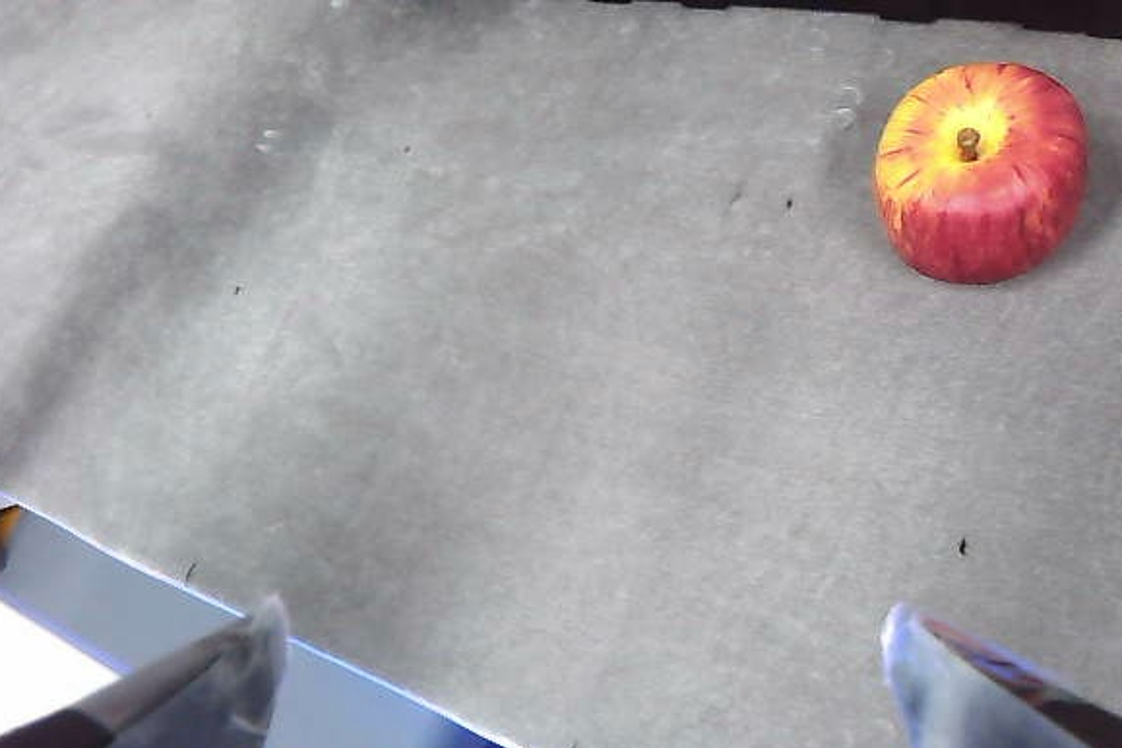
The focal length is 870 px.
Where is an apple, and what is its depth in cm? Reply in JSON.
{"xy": [979, 171], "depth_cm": 28.8}
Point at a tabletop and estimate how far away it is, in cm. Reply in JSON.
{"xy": [539, 351], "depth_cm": 39.7}
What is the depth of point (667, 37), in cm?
43.5
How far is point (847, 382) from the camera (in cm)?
34.4
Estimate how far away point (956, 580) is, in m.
0.305
